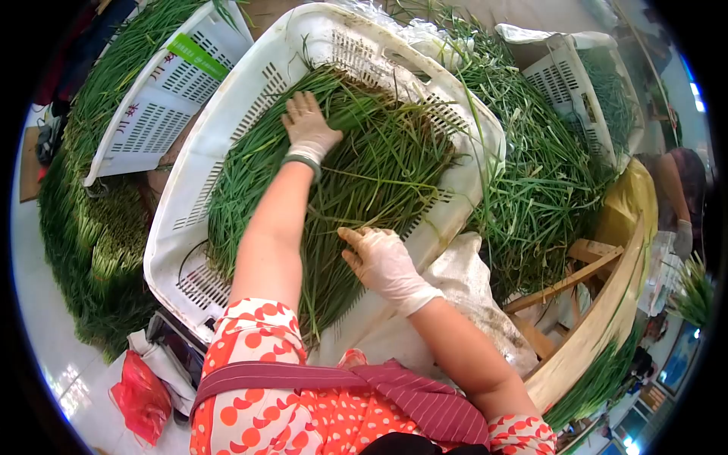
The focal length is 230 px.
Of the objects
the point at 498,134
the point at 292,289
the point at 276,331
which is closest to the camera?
the point at 276,331

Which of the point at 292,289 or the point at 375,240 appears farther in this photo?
the point at 375,240

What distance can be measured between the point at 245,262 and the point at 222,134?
292 mm

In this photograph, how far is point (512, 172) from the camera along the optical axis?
42.4cm

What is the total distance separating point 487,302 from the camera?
0.954 feet

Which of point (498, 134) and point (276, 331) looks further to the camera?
point (498, 134)

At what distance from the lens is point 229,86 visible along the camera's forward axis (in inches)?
10.91

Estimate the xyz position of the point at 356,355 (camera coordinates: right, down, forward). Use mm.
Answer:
(-14, 162, 261)

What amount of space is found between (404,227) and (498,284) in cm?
33.8

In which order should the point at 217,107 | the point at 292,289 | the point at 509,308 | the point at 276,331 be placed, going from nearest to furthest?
the point at 276,331 < the point at 292,289 < the point at 217,107 < the point at 509,308

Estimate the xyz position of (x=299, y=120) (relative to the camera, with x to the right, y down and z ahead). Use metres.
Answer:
(-0.124, -0.195, 0.388)

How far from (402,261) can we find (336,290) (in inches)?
10.37

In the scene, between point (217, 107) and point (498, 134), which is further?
point (498, 134)

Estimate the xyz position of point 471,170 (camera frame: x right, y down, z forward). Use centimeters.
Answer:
(19.0, -10.2, 38.6)

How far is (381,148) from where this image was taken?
0.44 meters

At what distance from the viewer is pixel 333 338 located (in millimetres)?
465

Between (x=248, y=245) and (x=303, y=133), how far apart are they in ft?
0.78

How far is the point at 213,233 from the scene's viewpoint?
19.48 inches

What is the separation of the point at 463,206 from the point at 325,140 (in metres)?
0.26

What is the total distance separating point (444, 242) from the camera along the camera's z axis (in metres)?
0.36

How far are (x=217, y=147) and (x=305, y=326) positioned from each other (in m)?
0.45

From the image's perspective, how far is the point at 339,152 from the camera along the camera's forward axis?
457mm

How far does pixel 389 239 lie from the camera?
0.31 m
